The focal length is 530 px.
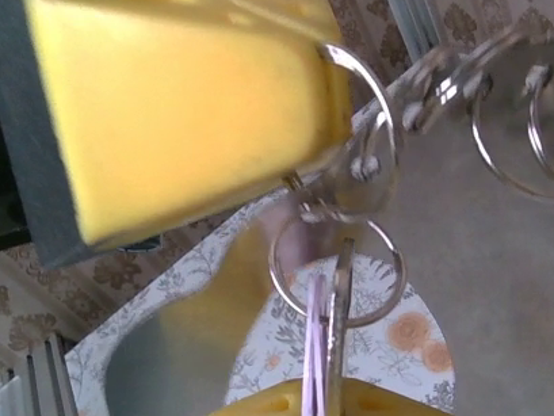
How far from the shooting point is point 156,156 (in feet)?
0.226

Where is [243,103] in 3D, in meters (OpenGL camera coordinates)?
(-0.004, 0.013, -0.066)

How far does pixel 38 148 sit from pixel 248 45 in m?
0.036

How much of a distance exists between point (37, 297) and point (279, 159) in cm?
76.5

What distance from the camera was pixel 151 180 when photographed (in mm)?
70

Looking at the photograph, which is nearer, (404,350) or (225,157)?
(225,157)

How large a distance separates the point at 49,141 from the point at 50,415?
671 millimetres

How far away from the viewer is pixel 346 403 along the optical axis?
0.079 metres

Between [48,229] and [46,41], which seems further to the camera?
[48,229]

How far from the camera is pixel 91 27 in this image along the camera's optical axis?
2.59 inches

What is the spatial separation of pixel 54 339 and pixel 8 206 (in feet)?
2.323

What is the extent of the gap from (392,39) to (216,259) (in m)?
0.467

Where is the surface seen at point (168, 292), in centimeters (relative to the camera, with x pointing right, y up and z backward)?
(-14.2, -11.0, -71.0)

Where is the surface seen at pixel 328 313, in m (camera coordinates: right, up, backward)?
(0.006, -0.012, -0.061)

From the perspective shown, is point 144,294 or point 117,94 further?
point 144,294

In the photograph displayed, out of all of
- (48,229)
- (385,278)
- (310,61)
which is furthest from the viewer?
(385,278)

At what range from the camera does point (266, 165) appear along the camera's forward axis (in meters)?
0.068

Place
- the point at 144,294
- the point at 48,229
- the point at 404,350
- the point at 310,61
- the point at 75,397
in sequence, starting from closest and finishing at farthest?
the point at 310,61
the point at 48,229
the point at 404,350
the point at 75,397
the point at 144,294

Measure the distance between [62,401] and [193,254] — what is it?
0.238 m

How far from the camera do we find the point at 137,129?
68 millimetres

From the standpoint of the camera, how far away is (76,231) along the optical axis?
7.6 centimetres

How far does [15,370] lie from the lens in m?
0.753

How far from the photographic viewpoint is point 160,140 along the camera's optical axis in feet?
0.224
